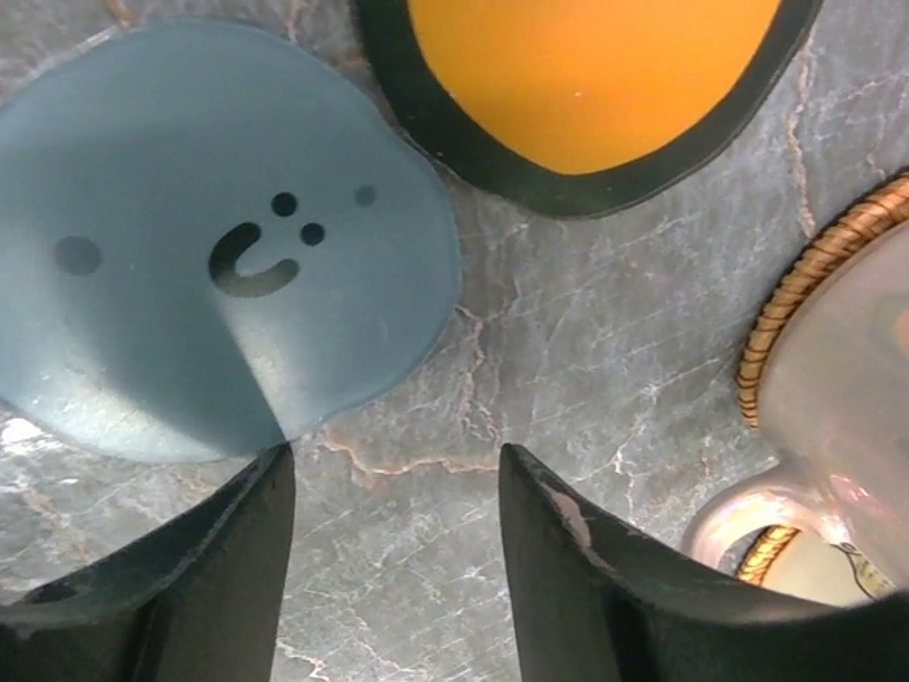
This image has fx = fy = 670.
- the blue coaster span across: 0.082 m
